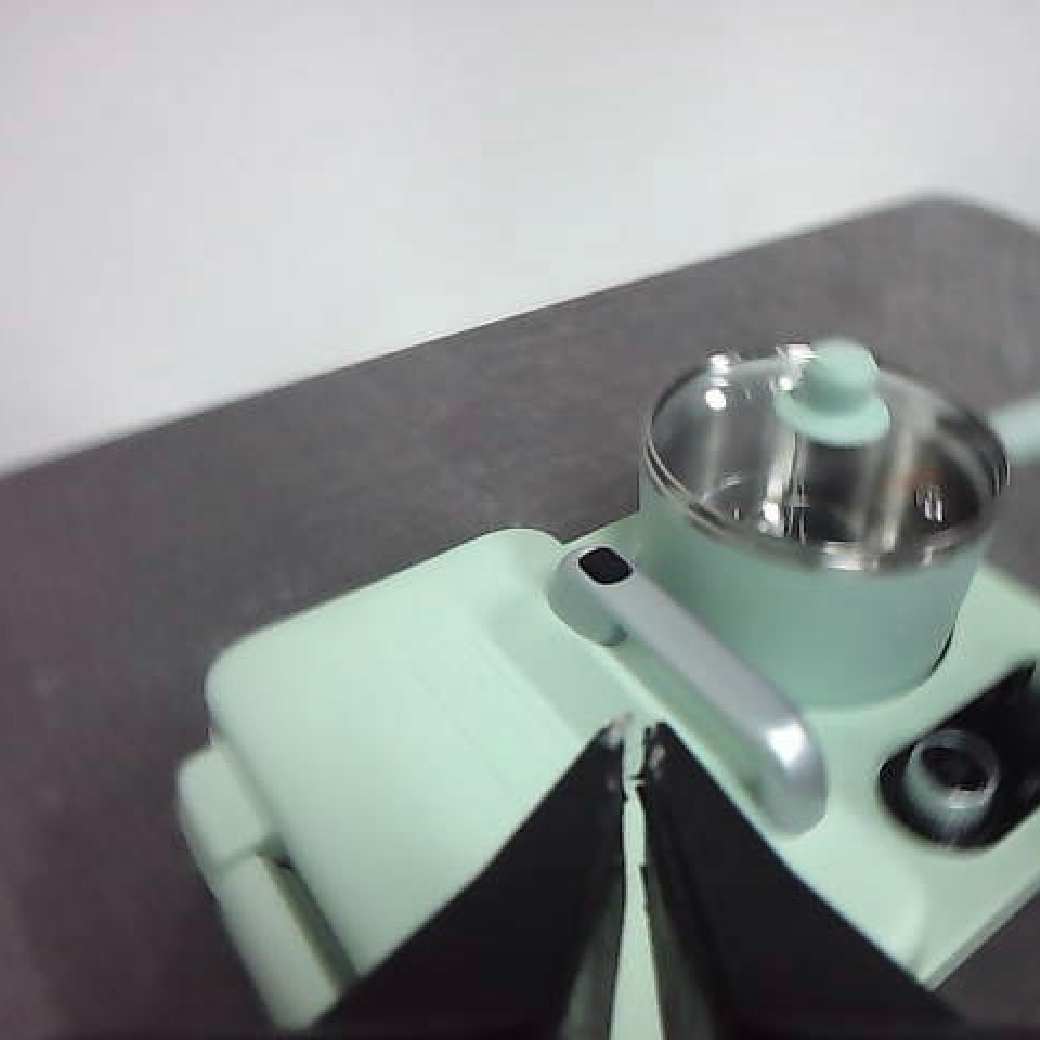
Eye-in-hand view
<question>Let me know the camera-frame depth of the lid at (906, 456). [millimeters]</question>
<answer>Approximately 474 mm.</answer>
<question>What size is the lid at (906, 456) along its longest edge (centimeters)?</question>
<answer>It measures roughly 15.3 cm.</answer>
